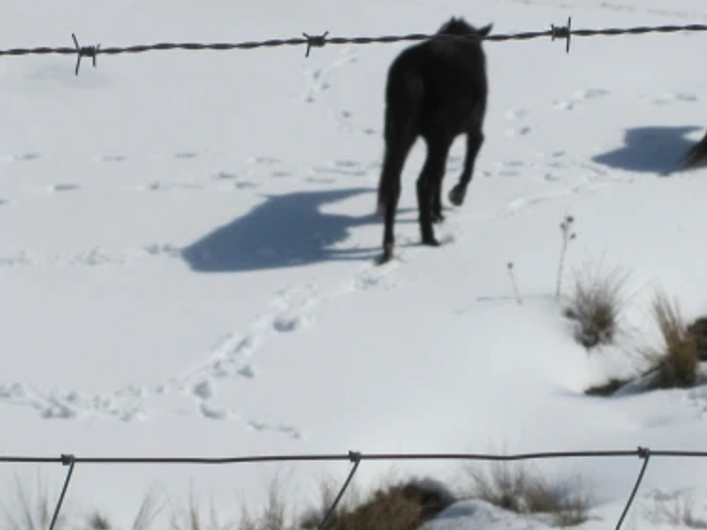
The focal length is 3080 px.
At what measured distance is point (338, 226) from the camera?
17219 mm

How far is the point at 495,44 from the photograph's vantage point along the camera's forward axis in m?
22.2

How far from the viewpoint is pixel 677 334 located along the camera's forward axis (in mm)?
14325

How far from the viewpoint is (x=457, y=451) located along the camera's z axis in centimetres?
1226

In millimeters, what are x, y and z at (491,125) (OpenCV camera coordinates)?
(919, -925, 20410)

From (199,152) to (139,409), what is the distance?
646cm

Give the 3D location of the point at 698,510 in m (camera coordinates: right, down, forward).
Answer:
(1.29, 0.92, 11.47)

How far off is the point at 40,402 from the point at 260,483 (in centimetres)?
172

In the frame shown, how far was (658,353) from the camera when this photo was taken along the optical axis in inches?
571

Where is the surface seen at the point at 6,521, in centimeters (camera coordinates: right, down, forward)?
(-126, 94, 1122)

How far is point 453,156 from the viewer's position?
19.5m

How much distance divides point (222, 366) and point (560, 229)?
332 centimetres

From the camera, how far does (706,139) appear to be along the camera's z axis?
18.5m

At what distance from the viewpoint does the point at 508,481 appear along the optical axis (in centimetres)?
1200

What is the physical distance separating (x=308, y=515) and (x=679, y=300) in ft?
15.0

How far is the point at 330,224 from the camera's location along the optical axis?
17266mm
